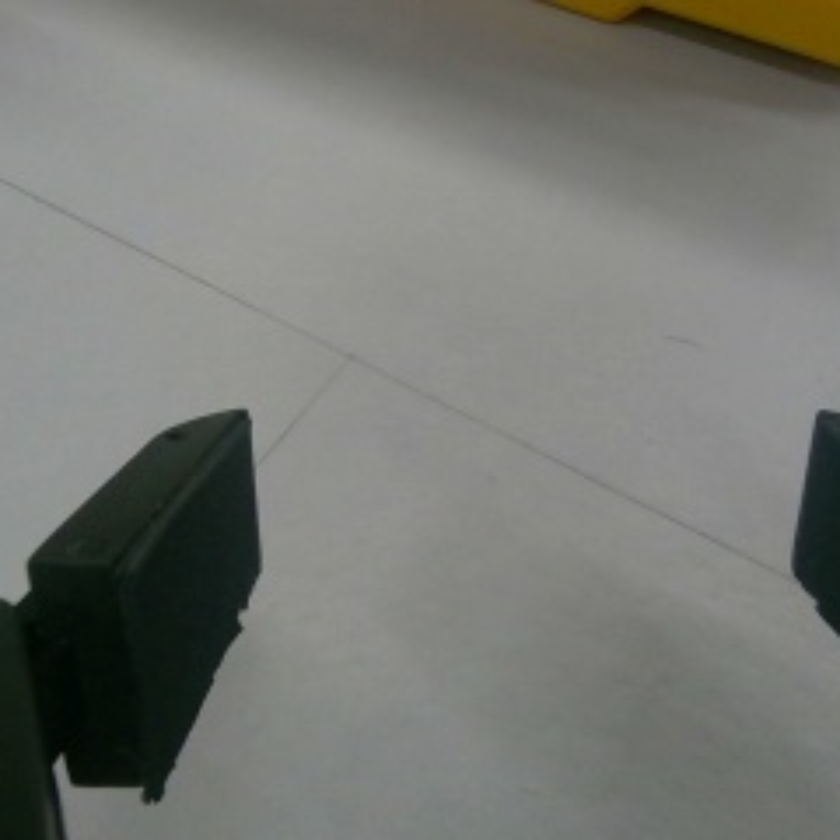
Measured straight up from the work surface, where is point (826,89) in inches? 0.0 in
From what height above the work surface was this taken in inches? 4.9 in
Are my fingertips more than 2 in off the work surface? Nope
